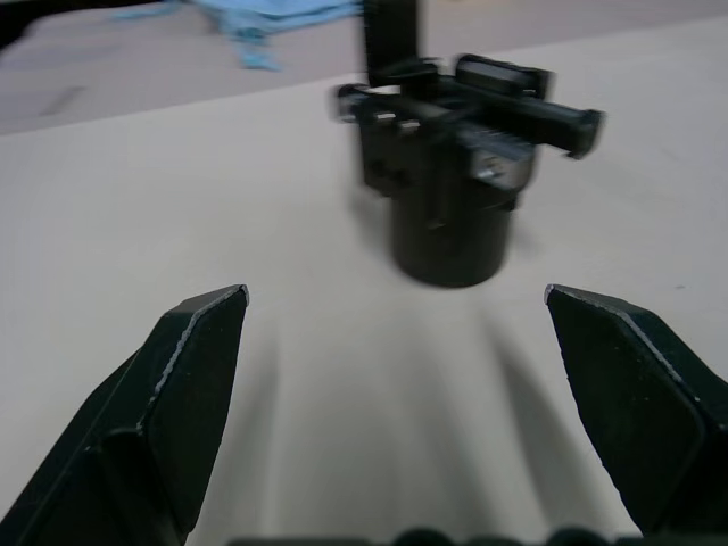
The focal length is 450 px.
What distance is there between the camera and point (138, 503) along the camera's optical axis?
0.061 metres

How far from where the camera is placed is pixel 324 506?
121 mm

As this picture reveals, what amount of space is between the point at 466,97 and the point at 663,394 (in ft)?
0.362

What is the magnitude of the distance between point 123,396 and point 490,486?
0.324 ft

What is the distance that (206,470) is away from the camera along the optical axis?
0.076 m

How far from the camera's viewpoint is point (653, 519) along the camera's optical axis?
0.067 metres

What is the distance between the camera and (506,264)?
185 millimetres

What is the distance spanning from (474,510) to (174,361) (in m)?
0.091

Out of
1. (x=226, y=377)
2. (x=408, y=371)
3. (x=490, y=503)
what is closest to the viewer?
(x=226, y=377)

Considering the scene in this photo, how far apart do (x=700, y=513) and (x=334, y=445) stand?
0.093 metres

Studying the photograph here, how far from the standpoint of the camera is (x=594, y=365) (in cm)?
8.3

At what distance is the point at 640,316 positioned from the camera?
76 mm

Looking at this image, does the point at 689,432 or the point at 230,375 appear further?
the point at 230,375

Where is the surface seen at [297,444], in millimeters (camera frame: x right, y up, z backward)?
(-20, -53, -135)

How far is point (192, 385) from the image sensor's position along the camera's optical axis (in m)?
0.071

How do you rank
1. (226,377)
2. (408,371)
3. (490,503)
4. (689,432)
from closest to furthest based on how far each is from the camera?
(689,432) → (226,377) → (490,503) → (408,371)

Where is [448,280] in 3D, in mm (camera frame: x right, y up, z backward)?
(34, -5, -176)

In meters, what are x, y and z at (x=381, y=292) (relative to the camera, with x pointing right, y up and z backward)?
(0.007, -0.010, -0.180)

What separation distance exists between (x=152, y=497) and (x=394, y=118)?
0.123m

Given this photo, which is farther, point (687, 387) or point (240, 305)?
point (240, 305)

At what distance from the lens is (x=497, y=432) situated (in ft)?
0.429

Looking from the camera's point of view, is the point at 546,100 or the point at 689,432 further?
the point at 546,100

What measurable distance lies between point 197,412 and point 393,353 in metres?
0.092
